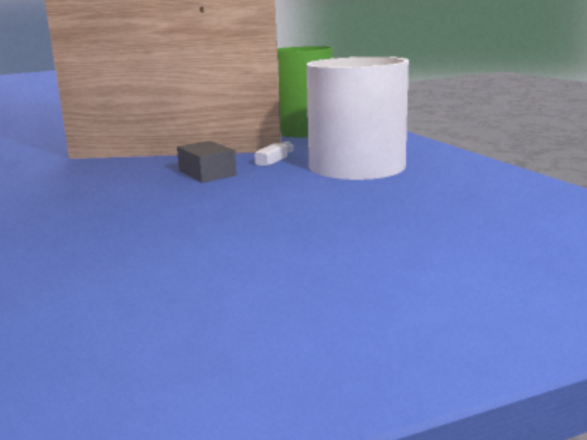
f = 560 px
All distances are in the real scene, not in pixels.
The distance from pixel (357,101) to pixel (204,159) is 134 mm.
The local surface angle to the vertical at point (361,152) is 0°.
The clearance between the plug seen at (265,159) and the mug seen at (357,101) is 29 mm.
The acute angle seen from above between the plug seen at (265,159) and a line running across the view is 60°.
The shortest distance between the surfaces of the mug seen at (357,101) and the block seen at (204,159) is 66 mm.
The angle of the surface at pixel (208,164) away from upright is 0°.
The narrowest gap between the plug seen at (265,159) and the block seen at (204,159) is 30 mm.
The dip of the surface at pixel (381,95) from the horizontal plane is 90°.
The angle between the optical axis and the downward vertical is 69°.
